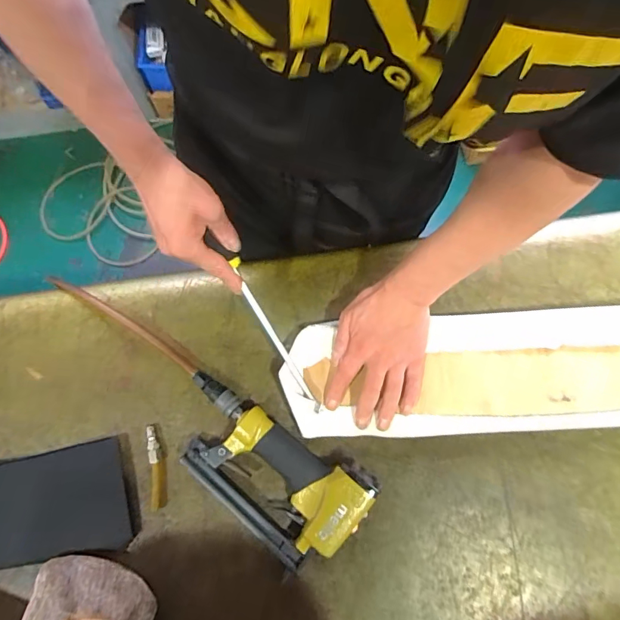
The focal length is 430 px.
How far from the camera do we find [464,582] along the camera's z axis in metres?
0.468

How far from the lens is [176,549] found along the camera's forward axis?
1.581 ft

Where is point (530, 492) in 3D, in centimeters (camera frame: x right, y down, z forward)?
(25.1, 20.8, 48.9)

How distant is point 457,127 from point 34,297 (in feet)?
1.854

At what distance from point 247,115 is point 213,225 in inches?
4.67

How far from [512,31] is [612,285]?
49.1 centimetres

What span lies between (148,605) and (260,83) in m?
0.500

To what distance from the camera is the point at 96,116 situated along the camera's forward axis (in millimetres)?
367

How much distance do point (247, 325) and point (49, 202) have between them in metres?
1.241

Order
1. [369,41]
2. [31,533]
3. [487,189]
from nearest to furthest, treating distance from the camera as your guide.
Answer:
1. [369,41]
2. [487,189]
3. [31,533]

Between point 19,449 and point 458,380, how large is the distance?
0.528 meters

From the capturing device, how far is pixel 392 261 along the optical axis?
1.889ft

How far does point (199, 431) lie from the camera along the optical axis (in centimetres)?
51.9

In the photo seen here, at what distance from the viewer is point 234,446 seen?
49.5 centimetres

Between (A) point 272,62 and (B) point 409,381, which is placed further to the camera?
(B) point 409,381

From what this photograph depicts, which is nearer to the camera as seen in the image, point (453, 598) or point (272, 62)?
point (272, 62)

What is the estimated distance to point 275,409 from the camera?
0.527 meters

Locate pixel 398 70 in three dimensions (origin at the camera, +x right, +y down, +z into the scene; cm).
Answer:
(5.5, -14.8, 26.5)

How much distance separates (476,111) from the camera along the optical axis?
0.220 meters

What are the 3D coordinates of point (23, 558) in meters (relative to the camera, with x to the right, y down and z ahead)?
(-0.320, 0.278, 0.479)

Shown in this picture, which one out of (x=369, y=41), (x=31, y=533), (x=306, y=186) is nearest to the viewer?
(x=369, y=41)

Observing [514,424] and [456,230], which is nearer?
[456,230]

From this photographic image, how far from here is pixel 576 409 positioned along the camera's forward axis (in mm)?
475
